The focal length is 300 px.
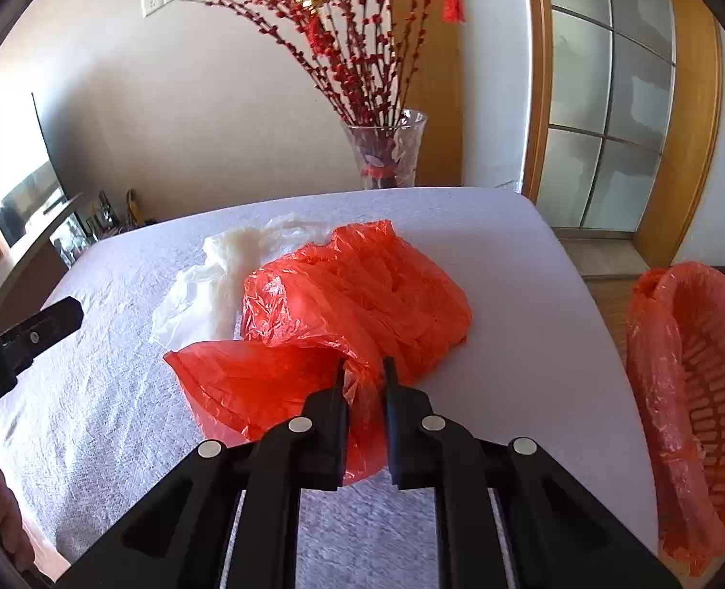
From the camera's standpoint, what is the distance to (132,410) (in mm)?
146

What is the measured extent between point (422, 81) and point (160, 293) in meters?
0.70

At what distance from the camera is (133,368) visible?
0.561 feet

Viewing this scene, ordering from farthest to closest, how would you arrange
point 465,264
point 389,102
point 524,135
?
point 524,135 > point 389,102 > point 465,264

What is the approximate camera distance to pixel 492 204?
25.8cm

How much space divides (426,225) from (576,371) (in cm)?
16.5

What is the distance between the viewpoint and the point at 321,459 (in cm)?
6.9

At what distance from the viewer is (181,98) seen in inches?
23.84

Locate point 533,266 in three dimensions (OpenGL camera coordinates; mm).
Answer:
(128, 21, -195)

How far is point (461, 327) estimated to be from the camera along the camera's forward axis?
153mm

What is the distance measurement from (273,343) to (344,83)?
363 mm

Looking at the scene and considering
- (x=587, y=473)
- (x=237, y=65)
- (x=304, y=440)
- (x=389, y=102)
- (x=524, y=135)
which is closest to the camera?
(x=304, y=440)

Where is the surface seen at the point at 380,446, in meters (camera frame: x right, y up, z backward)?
(0.007, -0.057, -0.102)

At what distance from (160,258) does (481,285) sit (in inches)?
12.45

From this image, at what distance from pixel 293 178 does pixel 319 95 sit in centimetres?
26.6

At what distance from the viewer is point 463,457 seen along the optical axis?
63 millimetres

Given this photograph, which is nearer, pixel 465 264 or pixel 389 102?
pixel 465 264

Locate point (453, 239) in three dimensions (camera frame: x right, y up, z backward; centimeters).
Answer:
(7.3, 4.4, -22.6)

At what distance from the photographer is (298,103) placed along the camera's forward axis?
0.65 metres

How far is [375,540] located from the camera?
9.4cm

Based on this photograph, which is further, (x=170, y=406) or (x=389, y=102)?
(x=389, y=102)

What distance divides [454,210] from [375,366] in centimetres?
20.0

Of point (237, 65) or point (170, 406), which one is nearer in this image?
point (170, 406)
